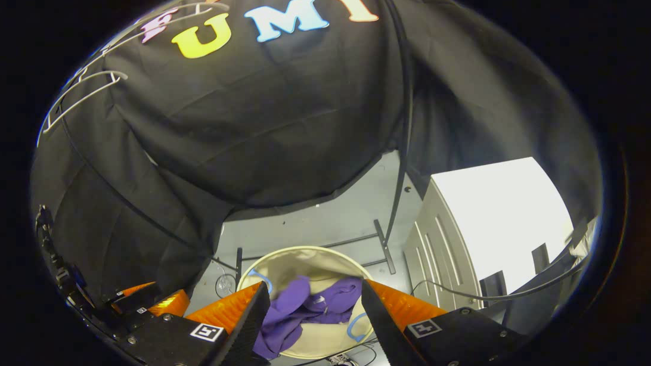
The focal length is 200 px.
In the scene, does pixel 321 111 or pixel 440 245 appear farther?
pixel 321 111

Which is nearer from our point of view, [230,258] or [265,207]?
[230,258]

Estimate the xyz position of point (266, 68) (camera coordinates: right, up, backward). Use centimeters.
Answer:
(-25.9, 61.4, -71.1)

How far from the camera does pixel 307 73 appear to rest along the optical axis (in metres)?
0.765

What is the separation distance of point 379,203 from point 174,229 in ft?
3.895

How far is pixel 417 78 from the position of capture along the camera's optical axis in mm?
827

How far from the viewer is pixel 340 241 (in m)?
0.913

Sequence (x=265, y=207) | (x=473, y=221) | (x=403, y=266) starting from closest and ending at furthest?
(x=473, y=221)
(x=403, y=266)
(x=265, y=207)

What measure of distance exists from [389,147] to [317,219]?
0.711m

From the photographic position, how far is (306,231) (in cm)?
99.2

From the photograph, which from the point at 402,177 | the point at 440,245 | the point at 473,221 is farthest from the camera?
the point at 402,177

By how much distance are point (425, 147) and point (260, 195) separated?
105.3 centimetres

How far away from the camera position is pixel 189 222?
89.4 cm

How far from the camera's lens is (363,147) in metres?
1.096

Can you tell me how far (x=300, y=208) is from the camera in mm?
1113

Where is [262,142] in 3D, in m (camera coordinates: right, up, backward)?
(-0.320, 0.238, -0.920)

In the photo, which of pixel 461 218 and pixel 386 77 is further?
pixel 386 77

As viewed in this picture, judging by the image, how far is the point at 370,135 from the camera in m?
1.067

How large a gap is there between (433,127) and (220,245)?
1525 mm

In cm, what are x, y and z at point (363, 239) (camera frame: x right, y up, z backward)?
(19.2, -31.7, -89.7)

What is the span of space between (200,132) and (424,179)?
51.16 inches

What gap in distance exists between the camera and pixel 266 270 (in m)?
0.489

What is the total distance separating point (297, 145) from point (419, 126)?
744 millimetres
